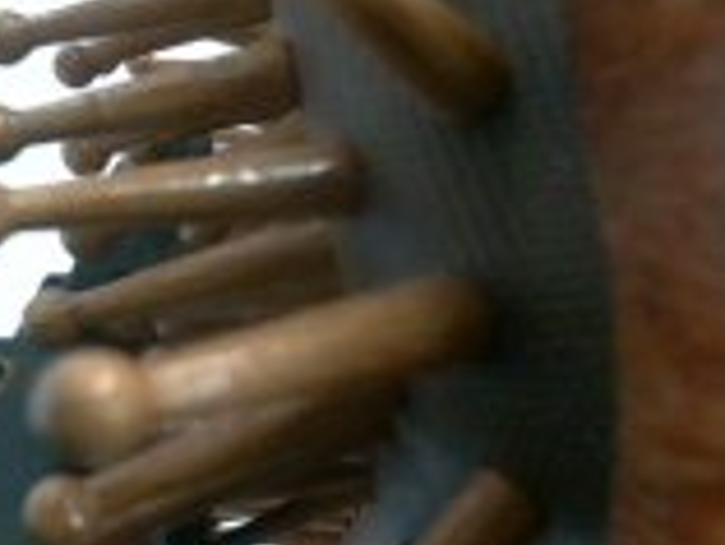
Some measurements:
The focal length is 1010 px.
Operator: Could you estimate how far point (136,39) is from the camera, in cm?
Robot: about 9.2 cm
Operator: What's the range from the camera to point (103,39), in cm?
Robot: about 9.4 cm
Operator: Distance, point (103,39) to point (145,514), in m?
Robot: about 0.047 m
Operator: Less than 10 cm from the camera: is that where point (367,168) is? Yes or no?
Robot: yes
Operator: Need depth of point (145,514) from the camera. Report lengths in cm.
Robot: about 6.9 cm
